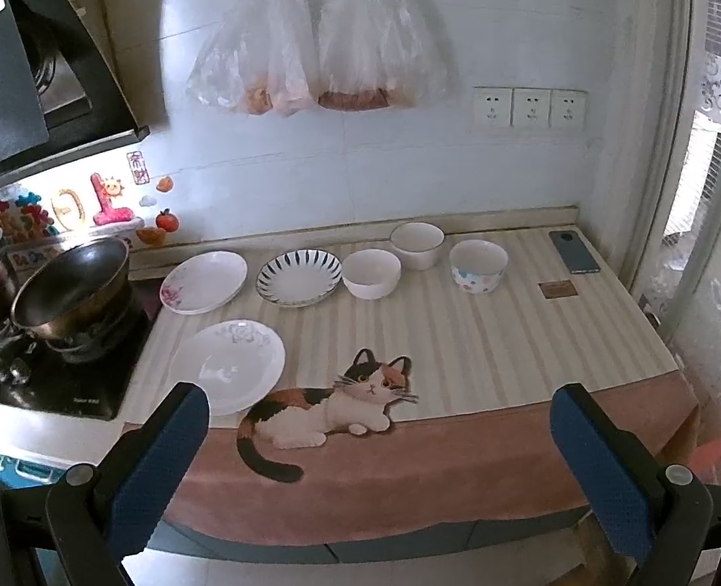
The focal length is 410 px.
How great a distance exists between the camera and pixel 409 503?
0.57m

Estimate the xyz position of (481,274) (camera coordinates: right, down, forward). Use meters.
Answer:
(0.228, -0.034, 0.749)

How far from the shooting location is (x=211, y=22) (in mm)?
618

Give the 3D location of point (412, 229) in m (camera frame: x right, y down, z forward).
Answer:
(0.115, -0.142, 0.904)

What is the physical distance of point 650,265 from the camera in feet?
2.55

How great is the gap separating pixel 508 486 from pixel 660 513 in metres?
0.60

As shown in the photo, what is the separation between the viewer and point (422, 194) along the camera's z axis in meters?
0.89

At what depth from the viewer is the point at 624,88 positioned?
2.153ft

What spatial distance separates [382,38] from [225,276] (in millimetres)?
603

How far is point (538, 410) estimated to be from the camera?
0.57m

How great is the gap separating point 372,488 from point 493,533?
61.3 centimetres

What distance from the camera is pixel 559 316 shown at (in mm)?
713

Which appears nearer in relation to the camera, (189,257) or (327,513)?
(327,513)

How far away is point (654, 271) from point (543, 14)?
61.9cm

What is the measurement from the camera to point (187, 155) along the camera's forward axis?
2.631 ft

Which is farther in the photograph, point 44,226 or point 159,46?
point 44,226

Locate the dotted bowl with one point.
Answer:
[477, 265]

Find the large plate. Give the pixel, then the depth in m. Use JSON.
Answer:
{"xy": [227, 366], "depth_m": 0.701}
